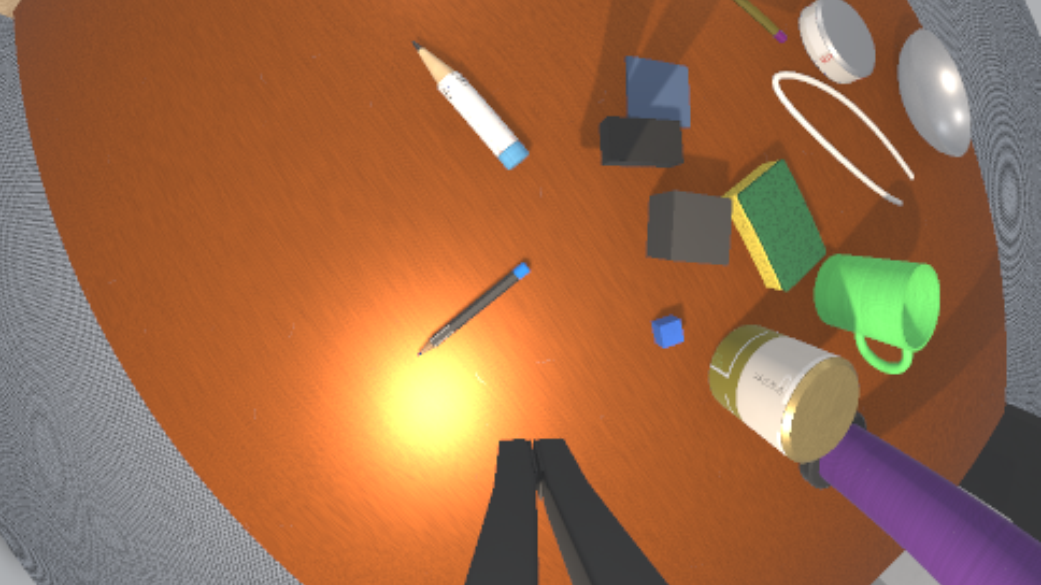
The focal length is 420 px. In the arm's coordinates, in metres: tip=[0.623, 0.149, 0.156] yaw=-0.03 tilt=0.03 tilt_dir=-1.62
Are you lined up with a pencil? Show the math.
Pencil: pixel (476, 306)
Spot straight below the gripper: (508, 331)
Error right in the image ≈ -0.024 m
Error up in the image ≈ 0.019 m
Image right, in the arm's axes = (cos(yaw), sin(yaw)) = (cos(-0.03), sin(-0.03)) = (1.000, -0.030)
Image up, in the arm's axes = (-sin(yaw), cos(yaw)) = (0.030, 1.000)
Move = error right × image right + error up × image up = -0.024 × (1.000, -0.030) + 0.019 × (0.030, 1.000) = (-0.023, 0.020) m
Target = tip + move = (0.623, 0.149) + (-0.023, 0.020) = (0.600, 0.169) m
Distance to move = √((-0.023)² + 0.020²) = 0.030 m
Lined up (within 0.02 m)? 0.030 ≥ 0.02, so no
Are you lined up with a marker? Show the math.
Marker: pixel (474, 110)
Spot straight below the gripper: (508, 331)
Error right in the image ≈ -0.026 m
Error up in the image ≈ 0.153 m
Image right, in the arm's axes = (cos(yaw), sin(yaw)) = (cos(-0.03), sin(-0.03)) = (1.000, -0.030)
Image up, in the arm's axes = (-sin(yaw), cos(yaw)) = (0.030, 1.000)
Move = error right × image right + error up × image up = -0.026 × (1.000, -0.030) + 0.153 × (0.030, 1.000) = (-0.021, 0.154) m
Target = tip + move = (0.623, 0.149) + (-0.021, 0.154) = (0.602, 0.303) m
Distance to move = √((-0.021)² + 0.154²) = 0.155 m
Lined up (within 0.02 m)? 0.155 ≥ 0.02, so no
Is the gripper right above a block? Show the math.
Block: pixel (667, 332)
Spot straight below the gripper: (508, 331)
Error right in the image ≈ 0.115 m
Error up in the image ≈ 0.002 m
Image right, in the arm's axes = (cos(yaw), sin(yaw)) = (cos(-0.03), sin(-0.03)) = (1.000, -0.030)
Image up, in the arm's axes = (-sin(yaw), cos(yaw)) = (0.030, 1.000)
Move = error right × image right + error up × image up = 0.115 × (1.000, -0.030) + 0.002 × (0.030, 1.000) = (0.115, -0.001) m
Target = tip + move = (0.623, 0.149) + (0.115, -0.001) = (0.738, 0.148) m
Distance to move = √(0.115² + (-0.001)²) = 0.115 m
Lined up (within 0.02 m)? 0.115 ≥ 0.02, so no
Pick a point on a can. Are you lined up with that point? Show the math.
Can: pixel (786, 390)
Spot straight below the gripper: (508, 331)
Error right in the image ≈ 0.167 m
Error up in the image ≈ -0.017 m
Image right, in the arm's axes = (cos(yaw), sin(yaw)) = (cos(-0.03), sin(-0.03)) = (1.000, -0.030)
Image up, in the arm's axes = (-sin(yaw), cos(yaw)) = (0.030, 1.000)
Move = error right × image right + error up × image up = 0.167 × (1.000, -0.030) + (-0.017) × (0.030, 1.000) = (0.166, -0.022) m
Target = tip + move = (0.623, 0.149) + (0.166, -0.022) = (0.789, 0.127) m
Distance to move = √(0.166² + (-0.022)²) = 0.167 m
Lined up (within 0.02 m)? 0.167 ≥ 0.02, so no
